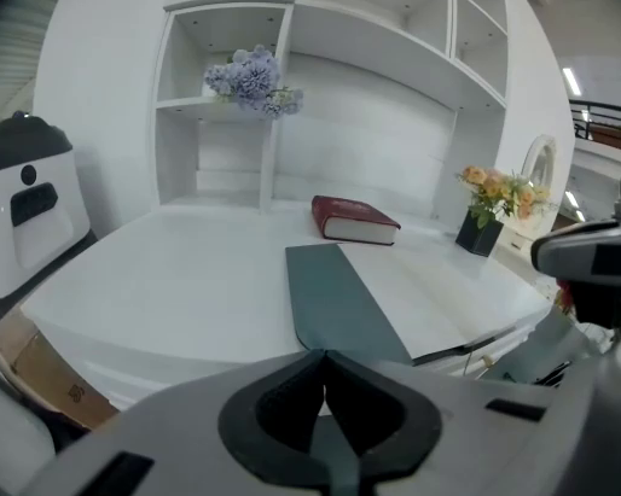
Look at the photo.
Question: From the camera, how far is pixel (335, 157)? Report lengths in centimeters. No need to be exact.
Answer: approx. 62 centimeters

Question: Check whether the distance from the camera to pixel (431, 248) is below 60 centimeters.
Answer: yes

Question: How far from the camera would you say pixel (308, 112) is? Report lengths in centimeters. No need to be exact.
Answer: approx. 54 centimeters

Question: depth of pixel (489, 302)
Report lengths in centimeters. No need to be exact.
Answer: approx. 22 centimeters

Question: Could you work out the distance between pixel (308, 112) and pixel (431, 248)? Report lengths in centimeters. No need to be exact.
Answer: approx. 57 centimeters

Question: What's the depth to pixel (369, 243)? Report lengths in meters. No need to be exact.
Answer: approx. 0.36 meters

